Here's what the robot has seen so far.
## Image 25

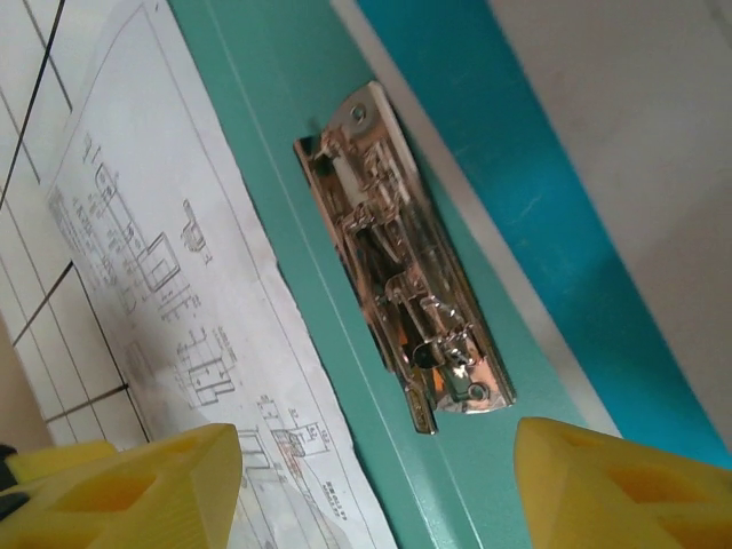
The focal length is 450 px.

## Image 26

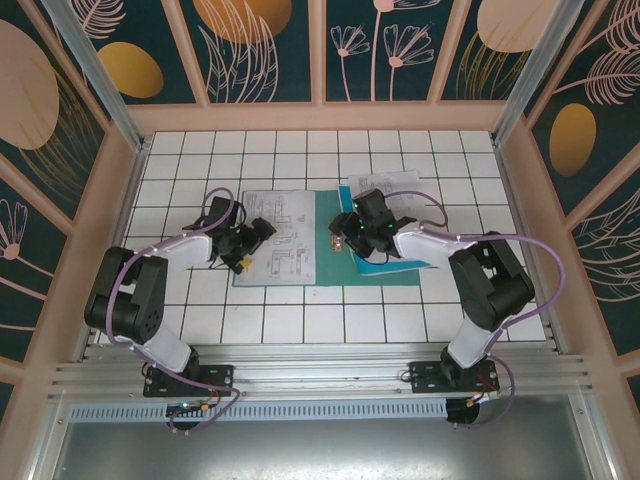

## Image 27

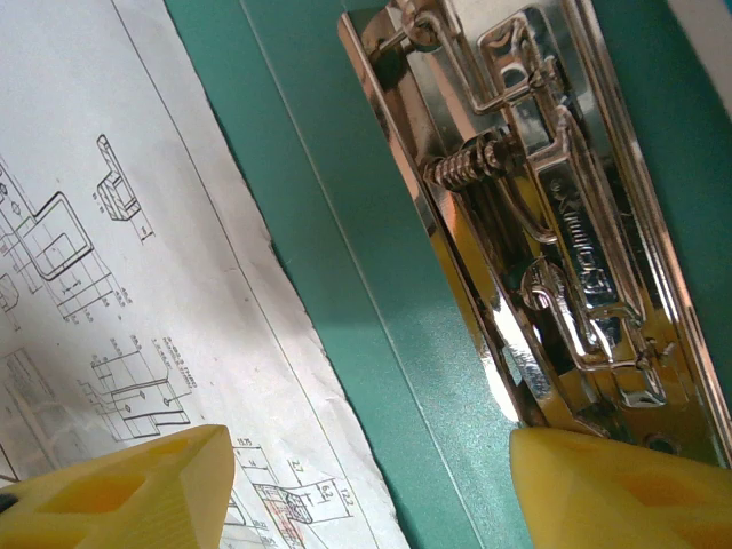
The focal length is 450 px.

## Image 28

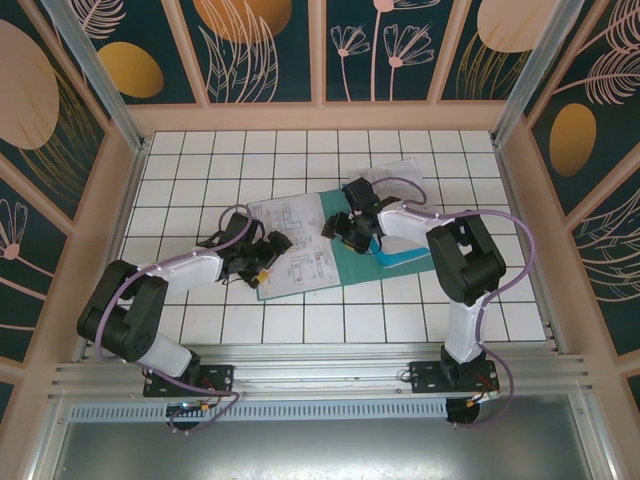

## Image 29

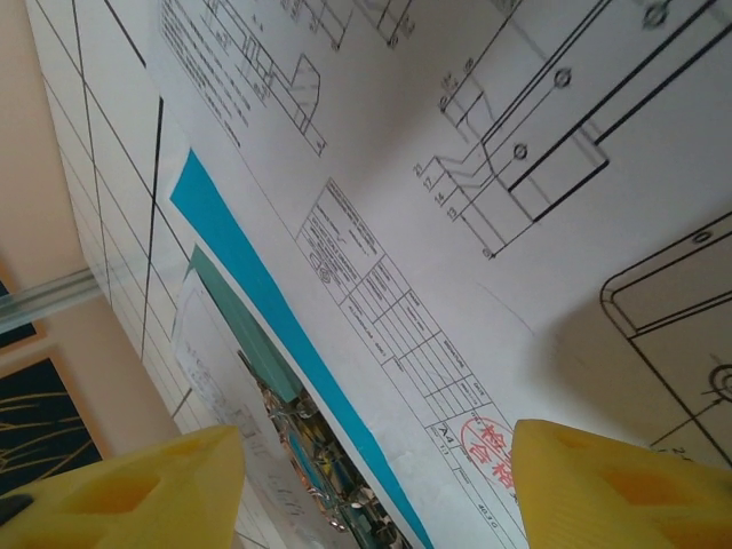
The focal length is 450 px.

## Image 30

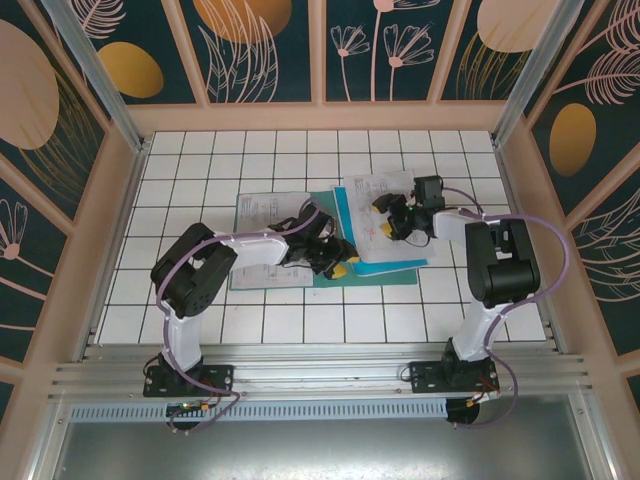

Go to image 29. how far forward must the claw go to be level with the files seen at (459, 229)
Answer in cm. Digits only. 3.2
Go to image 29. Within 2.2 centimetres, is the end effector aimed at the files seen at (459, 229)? nope
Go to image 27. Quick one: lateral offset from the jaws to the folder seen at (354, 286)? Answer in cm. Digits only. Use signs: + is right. -0.4
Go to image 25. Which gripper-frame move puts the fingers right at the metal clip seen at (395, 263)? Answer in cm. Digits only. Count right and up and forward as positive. [+0.6, +1.7, +5.4]
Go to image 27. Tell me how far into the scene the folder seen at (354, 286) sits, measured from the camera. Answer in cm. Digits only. 10.0
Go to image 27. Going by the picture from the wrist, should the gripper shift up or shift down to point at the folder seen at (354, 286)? up
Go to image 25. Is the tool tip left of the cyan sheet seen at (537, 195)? yep
